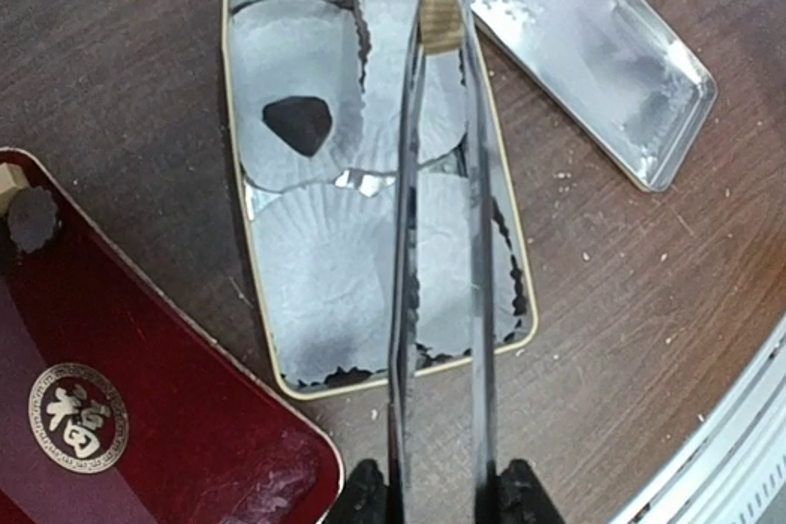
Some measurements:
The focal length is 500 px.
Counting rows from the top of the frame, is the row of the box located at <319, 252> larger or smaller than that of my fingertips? Smaller.
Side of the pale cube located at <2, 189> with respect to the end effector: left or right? Left.
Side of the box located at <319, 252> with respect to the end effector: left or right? Left.
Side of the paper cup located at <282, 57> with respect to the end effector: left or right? Left.
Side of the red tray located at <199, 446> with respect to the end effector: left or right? Left.
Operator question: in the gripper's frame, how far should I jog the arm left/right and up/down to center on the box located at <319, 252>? Left 5.8 cm, then down 2.4 cm.
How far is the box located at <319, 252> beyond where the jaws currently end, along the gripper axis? 14.5 cm.
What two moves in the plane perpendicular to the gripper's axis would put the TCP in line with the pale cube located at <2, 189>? Left 20.3 cm, then up 2.8 cm.
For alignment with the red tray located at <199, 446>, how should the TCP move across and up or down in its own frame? Left 11.5 cm, then down 9.6 cm.
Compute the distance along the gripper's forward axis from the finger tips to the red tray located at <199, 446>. 7.9 cm.
